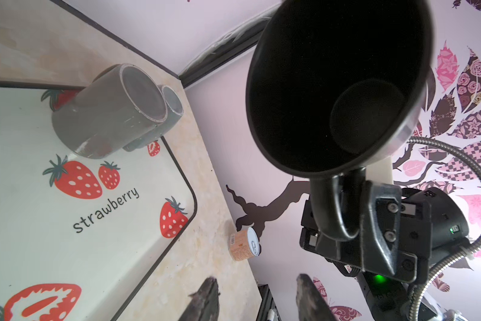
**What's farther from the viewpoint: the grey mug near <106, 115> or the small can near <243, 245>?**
the small can

